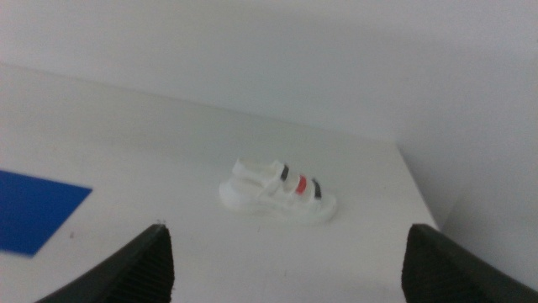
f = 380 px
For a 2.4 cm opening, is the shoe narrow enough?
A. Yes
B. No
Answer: B
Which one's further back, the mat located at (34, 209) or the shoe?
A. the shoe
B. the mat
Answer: A
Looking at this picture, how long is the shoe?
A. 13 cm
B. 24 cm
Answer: A
